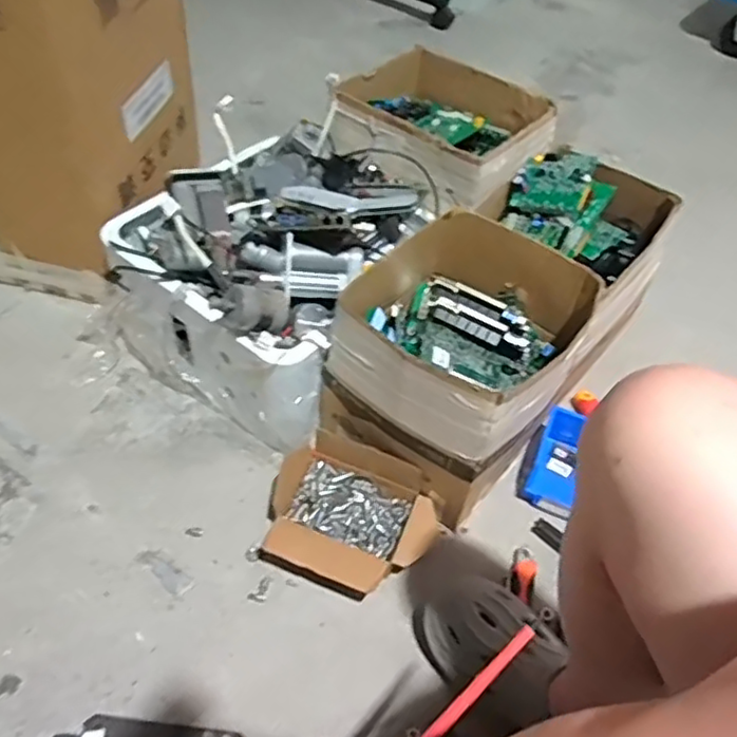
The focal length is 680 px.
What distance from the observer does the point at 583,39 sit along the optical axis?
1927 millimetres

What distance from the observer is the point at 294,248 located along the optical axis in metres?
0.897

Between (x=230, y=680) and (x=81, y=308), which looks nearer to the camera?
(x=230, y=680)

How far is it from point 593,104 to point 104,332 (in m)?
1.436

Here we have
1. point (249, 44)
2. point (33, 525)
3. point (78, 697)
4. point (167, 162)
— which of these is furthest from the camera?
point (249, 44)

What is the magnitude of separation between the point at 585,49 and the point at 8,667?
1.964m

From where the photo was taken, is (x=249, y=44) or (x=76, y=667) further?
(x=249, y=44)

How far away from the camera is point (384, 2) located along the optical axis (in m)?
2.017

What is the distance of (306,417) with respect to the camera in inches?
37.50

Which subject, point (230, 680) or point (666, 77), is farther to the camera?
point (666, 77)

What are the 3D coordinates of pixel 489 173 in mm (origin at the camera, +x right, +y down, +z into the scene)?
(179, -288, 1005)

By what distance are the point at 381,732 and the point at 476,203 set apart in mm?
734

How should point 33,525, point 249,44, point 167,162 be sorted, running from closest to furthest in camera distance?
point 33,525 → point 167,162 → point 249,44

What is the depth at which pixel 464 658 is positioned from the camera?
0.760 meters

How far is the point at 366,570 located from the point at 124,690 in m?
0.308

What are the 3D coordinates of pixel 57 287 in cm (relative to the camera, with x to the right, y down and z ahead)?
(-52.8, -13.7, 115.2)

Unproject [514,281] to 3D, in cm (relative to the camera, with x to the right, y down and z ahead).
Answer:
(20.6, -12.3, 95.8)

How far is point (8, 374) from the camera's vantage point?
1.065m

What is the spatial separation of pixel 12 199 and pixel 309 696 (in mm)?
833

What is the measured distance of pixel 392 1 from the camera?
6.516 ft

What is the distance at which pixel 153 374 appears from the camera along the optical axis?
1.087m

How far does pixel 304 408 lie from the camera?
0.927 metres

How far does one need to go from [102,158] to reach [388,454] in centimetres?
59.7
